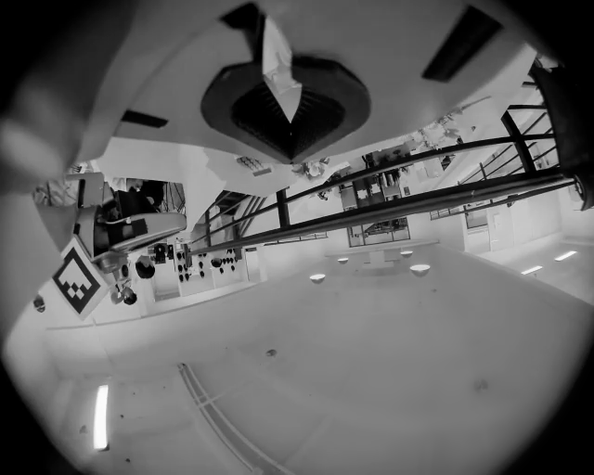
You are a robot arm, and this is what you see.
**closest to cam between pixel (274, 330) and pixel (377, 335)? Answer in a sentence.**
From the camera's viewpoint, the closer of pixel (274, 330) and pixel (377, 335) is pixel (377, 335).

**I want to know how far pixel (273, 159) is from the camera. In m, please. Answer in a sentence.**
Pixel (273, 159) sits 0.10 m from the camera.

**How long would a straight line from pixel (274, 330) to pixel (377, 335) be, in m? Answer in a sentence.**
Between pixel (274, 330) and pixel (377, 335), the distance is 2.64 m.

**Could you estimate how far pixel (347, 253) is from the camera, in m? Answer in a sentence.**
Relative to the camera, pixel (347, 253) sits at a depth of 5.67 m.

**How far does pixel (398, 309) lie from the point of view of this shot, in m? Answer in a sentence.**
The camera sees pixel (398, 309) at a depth of 2.95 m.

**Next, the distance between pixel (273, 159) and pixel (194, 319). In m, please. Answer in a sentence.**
Between pixel (273, 159) and pixel (194, 319), the distance is 3.76 m.

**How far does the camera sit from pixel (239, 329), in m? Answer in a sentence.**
The distance between the lens and pixel (239, 329) is 3.03 m.

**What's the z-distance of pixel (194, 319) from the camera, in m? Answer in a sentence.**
Pixel (194, 319) is at a depth of 2.44 m.

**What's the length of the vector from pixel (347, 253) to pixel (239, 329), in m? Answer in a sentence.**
Between pixel (347, 253) and pixel (239, 329), the distance is 4.77 m.

